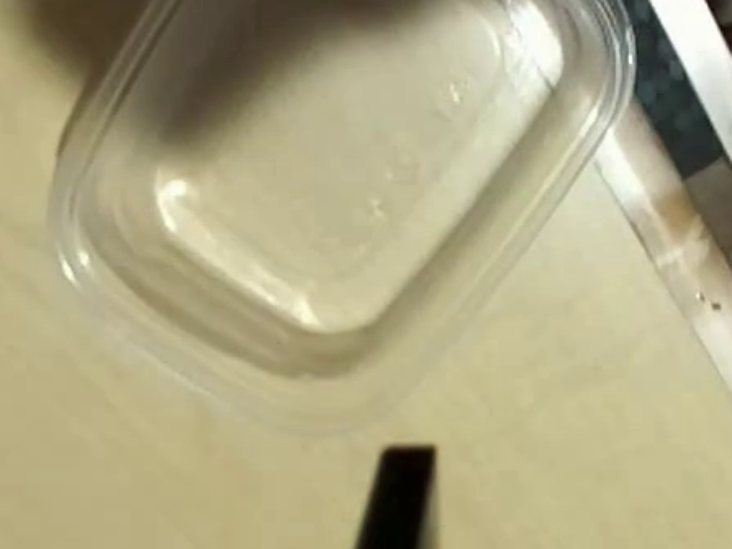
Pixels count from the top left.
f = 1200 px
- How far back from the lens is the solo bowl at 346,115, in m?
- Relative to the camera, the solo bowl at 346,115 sits at a depth of 0.481 m.
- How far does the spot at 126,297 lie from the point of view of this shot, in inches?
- The depth of the spot at 126,297 is 20.3 in.
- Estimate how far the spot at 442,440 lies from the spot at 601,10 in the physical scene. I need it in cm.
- Straight-line distance, the spot at 601,10 to the spot at 442,440: 20.3 cm.
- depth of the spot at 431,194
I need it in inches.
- Relative to the camera, the spot at 431,194 sits at a depth of 19.1 in.
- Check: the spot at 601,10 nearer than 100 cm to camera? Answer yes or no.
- Yes.
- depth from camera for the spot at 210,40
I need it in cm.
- In camera coordinates, the spot at 210,40 has a depth of 47.8 cm.
